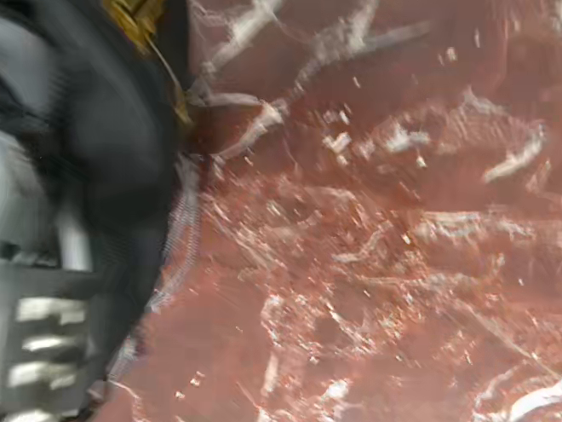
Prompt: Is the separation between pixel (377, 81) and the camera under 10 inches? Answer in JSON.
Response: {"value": false}

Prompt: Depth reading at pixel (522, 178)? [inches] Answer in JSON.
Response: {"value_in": 12.1}

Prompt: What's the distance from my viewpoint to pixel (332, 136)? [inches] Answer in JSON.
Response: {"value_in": 14.3}

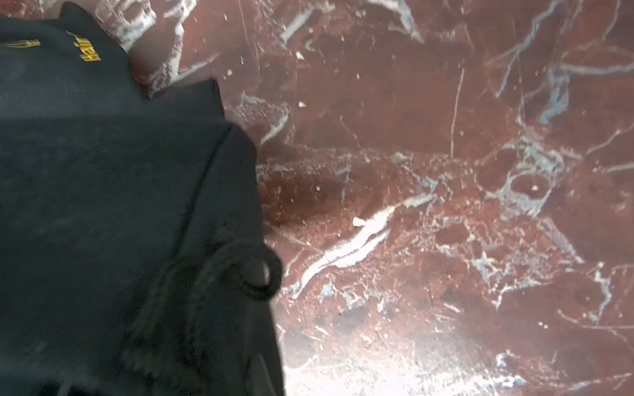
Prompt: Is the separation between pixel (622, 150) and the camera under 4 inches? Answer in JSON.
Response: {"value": false}

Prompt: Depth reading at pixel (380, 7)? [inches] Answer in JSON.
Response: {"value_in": 11.7}

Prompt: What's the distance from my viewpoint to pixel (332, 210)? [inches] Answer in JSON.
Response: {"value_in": 11.8}

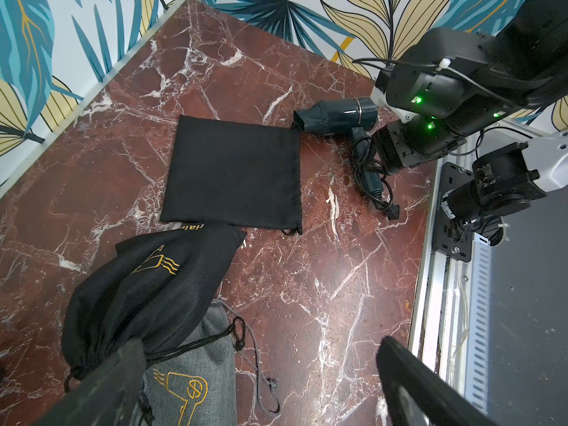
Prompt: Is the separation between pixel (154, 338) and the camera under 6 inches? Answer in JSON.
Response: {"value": false}

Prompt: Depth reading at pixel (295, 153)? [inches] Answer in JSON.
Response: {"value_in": 19.5}

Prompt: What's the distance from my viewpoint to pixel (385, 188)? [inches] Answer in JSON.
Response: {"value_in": 20.3}

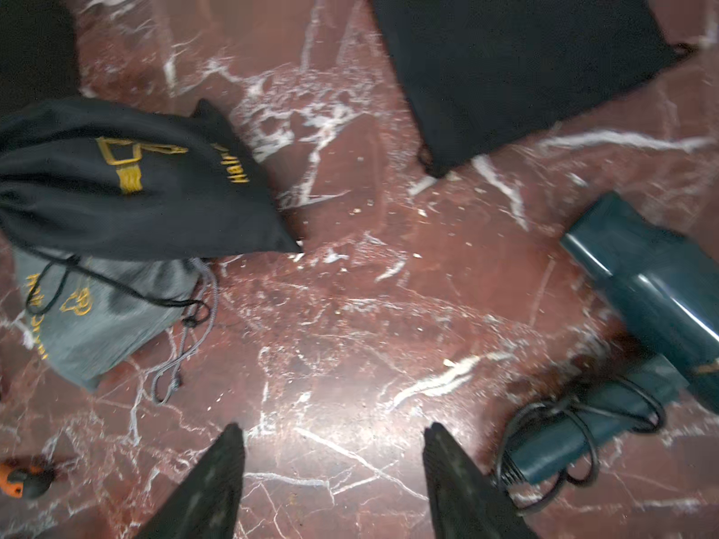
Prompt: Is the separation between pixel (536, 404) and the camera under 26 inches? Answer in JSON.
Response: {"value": true}

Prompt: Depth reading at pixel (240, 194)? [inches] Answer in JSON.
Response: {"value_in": 10.0}

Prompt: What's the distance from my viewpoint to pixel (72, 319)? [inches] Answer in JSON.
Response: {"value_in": 10.5}

